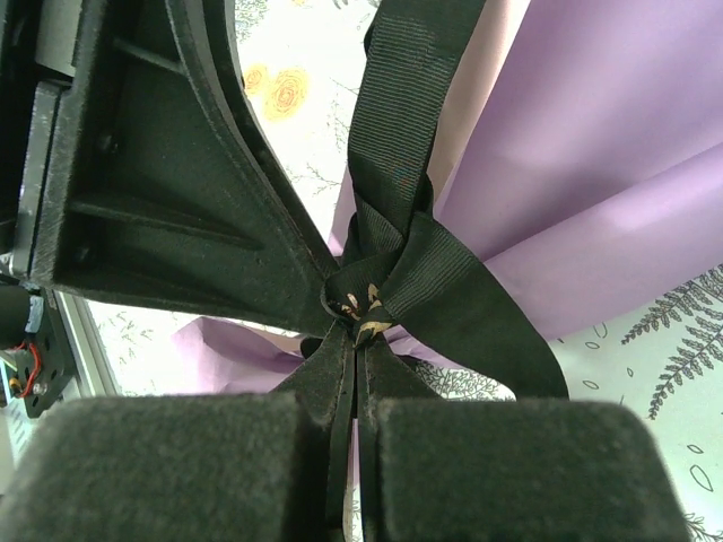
**Question:** How far does the camera sit from the ribbon at (407, 89)?
**Answer:** 0.109 m.

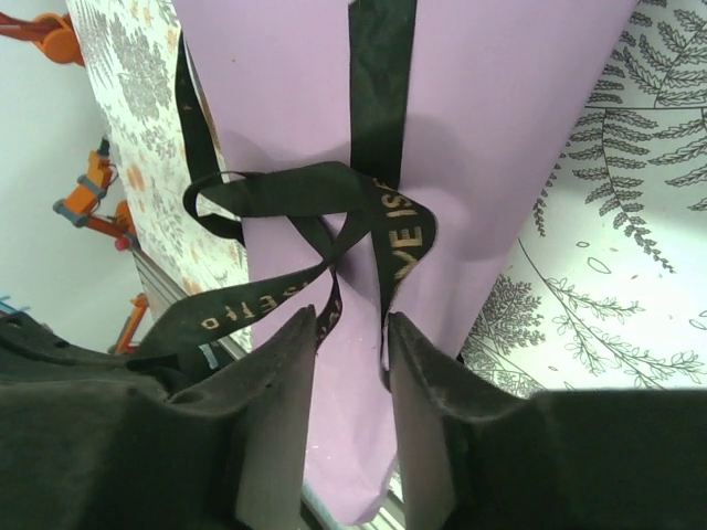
**Question:** How far does the camera sit from the paper at (497, 133)?
**Answer:** 0.140 m.

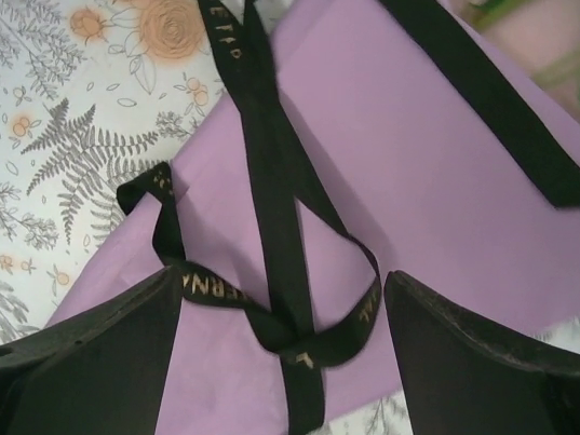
**Question:** How far does the camera sit from the ribbon at (265, 181)?
**Answer:** 0.252 m.

